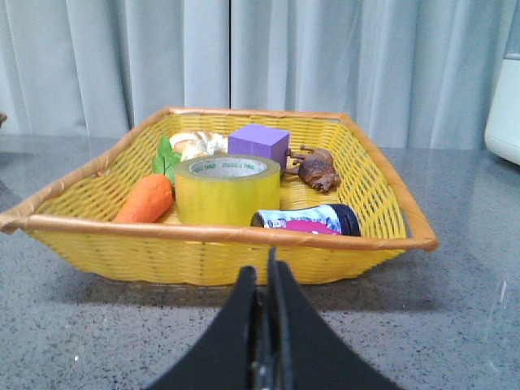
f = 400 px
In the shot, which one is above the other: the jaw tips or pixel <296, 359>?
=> the jaw tips
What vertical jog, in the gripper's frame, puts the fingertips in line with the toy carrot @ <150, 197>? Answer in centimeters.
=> 7.6 down
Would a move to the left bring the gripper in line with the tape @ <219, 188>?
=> yes
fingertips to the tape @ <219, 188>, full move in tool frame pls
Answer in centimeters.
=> 4.0 left, 6.2 down, 24.7 forward
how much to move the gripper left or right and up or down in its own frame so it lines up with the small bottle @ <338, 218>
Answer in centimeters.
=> 5.8 right, 6.2 down
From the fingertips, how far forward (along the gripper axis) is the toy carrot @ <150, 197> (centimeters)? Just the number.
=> 26.1
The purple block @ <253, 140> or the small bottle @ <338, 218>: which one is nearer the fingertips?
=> small bottle
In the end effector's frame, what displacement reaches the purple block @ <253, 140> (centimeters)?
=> 1.0 left, 4.7 down, 37.5 forward
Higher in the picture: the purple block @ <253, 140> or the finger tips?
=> the purple block @ <253, 140>
